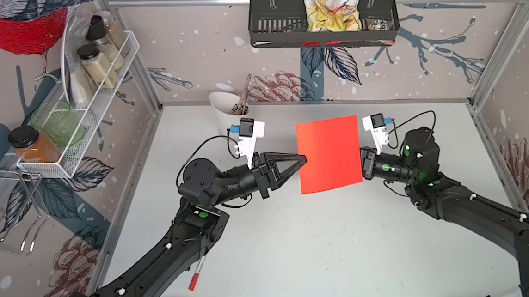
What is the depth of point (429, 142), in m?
0.669
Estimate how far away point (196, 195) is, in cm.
55.0
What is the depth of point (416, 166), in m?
0.683
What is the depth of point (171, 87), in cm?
122.8
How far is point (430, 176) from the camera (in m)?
0.690
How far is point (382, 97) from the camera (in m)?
1.272
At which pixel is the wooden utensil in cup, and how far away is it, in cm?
(238, 109), 110.9 cm
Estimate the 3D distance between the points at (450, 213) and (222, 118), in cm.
67.5
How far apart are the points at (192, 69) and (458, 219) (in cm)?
96.0
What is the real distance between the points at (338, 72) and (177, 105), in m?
0.609
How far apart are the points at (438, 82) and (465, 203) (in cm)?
75.6
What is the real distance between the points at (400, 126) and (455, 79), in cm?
62.6
